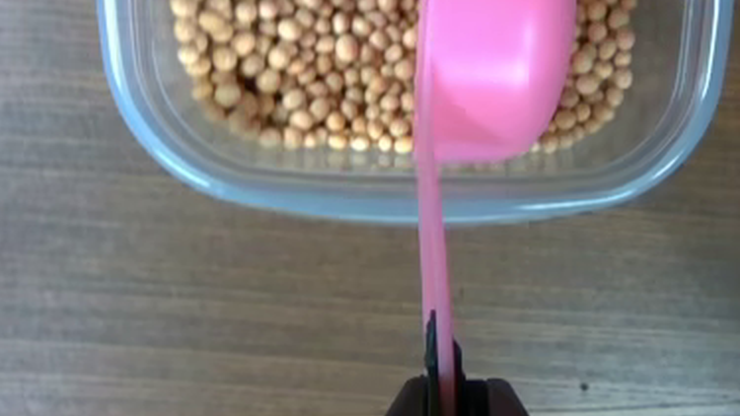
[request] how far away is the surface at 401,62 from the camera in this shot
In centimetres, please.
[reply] Around 19.7 cm.
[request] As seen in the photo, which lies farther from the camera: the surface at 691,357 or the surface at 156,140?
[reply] The surface at 691,357.
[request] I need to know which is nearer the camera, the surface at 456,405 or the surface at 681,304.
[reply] The surface at 456,405.
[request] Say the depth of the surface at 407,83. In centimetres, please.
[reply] Around 19.9 cm.
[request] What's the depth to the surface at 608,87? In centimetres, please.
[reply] Around 19.7 cm.
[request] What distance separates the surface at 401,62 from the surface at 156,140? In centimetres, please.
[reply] Around 7.6 cm.
